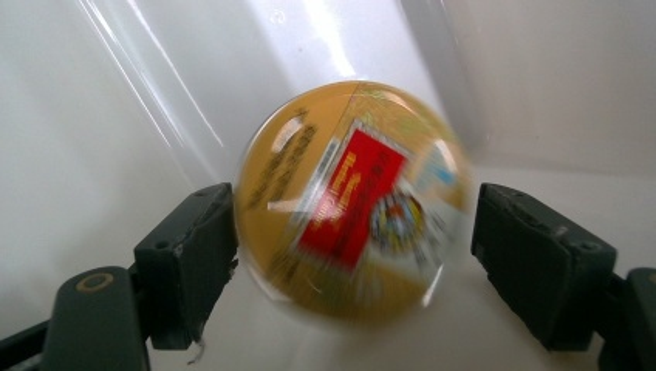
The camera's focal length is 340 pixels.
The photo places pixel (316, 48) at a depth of 16.1 cm.
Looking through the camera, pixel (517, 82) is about 17.6 cm away.
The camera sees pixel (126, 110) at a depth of 15.6 cm.
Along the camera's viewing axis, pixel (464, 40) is 16.8 cm out.
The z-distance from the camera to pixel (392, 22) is 16.2 cm.
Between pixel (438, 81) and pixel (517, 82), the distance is 4.4 cm.
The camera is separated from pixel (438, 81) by 17.1 cm.
